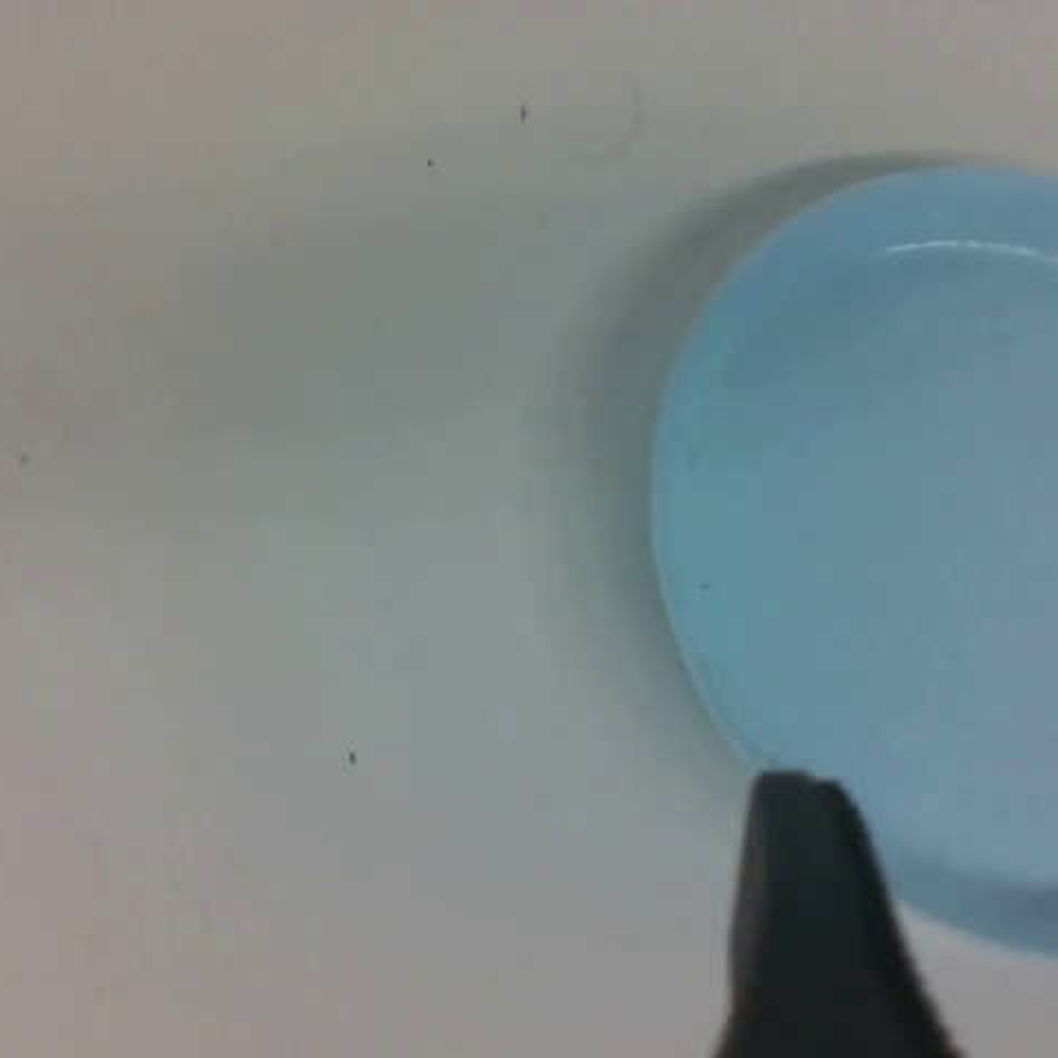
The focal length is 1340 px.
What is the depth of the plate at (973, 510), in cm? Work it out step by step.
Real span ≈ 18.2 cm
Edges: (953, 168), (953, 922)
Apparent span = 922 − 168 = 754 px
Depth = focal length × real span / apparent span = 1340 × 18.2 / 754 = 32.3 cm
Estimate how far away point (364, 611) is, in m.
0.284
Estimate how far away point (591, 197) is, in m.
0.333
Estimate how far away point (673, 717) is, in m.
0.287
